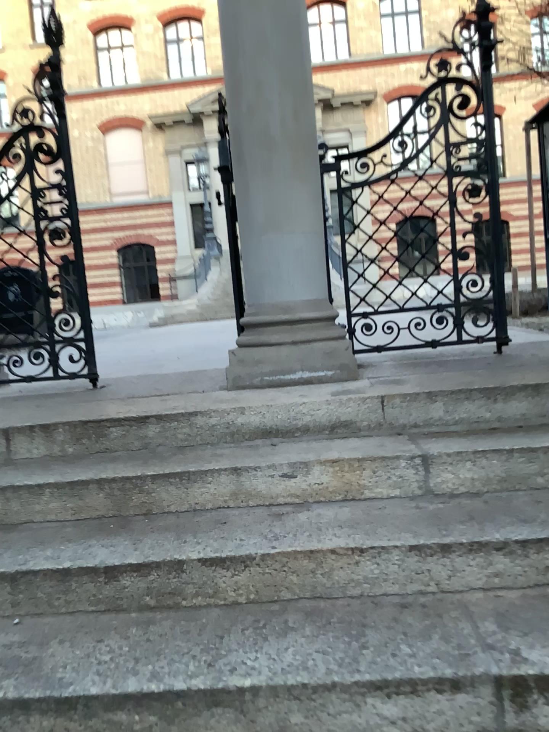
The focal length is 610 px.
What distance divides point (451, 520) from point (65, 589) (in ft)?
3.35

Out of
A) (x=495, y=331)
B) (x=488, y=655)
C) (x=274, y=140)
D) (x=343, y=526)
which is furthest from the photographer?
(x=495, y=331)

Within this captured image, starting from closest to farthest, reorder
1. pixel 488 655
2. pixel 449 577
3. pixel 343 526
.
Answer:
pixel 488 655 < pixel 449 577 < pixel 343 526

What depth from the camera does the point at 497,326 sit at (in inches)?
123

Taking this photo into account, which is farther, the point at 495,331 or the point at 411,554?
the point at 495,331

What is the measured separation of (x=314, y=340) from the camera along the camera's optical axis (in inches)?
102

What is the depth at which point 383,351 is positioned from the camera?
3330 mm

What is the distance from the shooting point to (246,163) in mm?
2658

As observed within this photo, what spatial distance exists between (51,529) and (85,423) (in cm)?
56

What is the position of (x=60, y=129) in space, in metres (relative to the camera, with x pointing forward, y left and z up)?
(3.19, 1.12, 1.21)

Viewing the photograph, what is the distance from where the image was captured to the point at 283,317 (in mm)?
2650

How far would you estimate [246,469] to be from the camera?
1.92 meters

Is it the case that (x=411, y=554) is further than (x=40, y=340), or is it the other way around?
(x=40, y=340)

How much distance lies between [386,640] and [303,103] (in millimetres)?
2159

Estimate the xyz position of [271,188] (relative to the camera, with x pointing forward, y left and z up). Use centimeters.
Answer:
(261, 1, 73)

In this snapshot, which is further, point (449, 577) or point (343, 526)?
point (343, 526)

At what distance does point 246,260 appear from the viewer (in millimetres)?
2760

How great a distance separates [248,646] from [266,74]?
87.9 inches

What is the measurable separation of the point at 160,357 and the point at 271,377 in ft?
6.60

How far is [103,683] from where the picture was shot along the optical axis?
126 cm

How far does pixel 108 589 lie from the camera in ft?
5.10

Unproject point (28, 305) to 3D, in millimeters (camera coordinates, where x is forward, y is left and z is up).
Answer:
(3322, 1340, 285)

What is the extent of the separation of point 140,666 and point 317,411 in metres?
1.06
